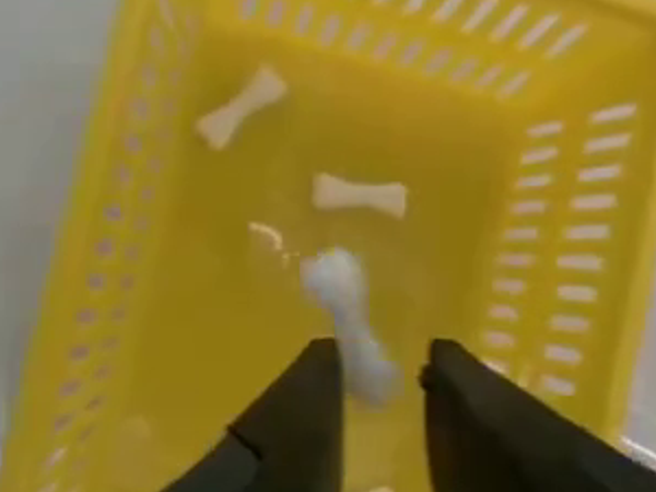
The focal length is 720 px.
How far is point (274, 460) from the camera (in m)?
0.069
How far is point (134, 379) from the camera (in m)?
0.176
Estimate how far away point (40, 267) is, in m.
0.178
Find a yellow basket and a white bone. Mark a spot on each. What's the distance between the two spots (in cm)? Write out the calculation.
Yellow basket: pixel (482, 66), depth ≈ 17.7 cm
White bone: pixel (263, 90), depth ≈ 18.1 cm
Offset across the image ≈ 5.5 cm
Depth offset = 18.1 - 17.7 = 0.4 cm
Straight-line distance = sqrt(offset across the image^2 + depth offset^2) = sqrt(5.5^2 + 0.4^2) = 5.5 cm
